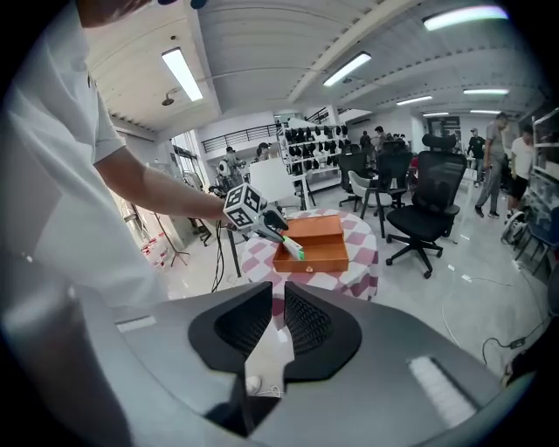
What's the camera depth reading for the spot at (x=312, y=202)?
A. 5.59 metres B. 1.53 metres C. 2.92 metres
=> C
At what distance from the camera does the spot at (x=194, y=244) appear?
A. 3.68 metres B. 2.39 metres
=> B
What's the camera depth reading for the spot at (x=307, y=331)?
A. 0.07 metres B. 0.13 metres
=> A
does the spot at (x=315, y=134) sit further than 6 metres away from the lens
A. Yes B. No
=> B
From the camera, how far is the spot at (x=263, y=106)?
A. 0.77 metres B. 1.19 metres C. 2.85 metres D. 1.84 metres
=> C
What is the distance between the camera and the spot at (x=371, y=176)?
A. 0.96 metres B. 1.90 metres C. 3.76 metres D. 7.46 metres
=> B
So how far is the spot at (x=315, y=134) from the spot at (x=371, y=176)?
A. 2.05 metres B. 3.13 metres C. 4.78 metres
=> A
